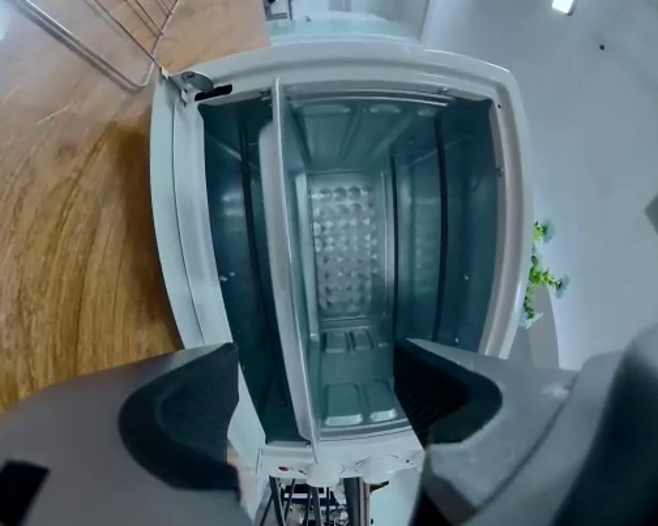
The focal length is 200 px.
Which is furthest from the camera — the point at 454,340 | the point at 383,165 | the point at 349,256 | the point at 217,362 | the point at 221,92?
the point at 349,256

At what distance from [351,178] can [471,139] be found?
0.231m

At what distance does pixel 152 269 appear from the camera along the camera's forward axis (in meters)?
0.098

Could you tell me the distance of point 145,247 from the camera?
9.3cm

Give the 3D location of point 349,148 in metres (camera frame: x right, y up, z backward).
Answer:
(0.027, 0.143, -0.222)

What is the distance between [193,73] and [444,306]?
285 mm

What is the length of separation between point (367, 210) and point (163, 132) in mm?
327

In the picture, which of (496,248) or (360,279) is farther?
(360,279)

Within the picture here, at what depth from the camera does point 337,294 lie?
0.400 metres

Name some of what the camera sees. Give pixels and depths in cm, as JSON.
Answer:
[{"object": "baking tray", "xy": [341, 298], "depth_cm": 40.3}]

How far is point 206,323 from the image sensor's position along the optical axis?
0.116 metres

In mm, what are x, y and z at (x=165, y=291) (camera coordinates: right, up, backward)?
(-109, -22, -109)

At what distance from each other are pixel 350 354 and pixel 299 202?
0.262m

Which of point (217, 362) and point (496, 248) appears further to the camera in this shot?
point (496, 248)

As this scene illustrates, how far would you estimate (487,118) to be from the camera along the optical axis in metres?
0.106

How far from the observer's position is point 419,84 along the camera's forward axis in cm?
9.3

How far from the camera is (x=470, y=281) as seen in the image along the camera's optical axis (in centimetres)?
16.3

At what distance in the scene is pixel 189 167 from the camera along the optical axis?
0.315ft
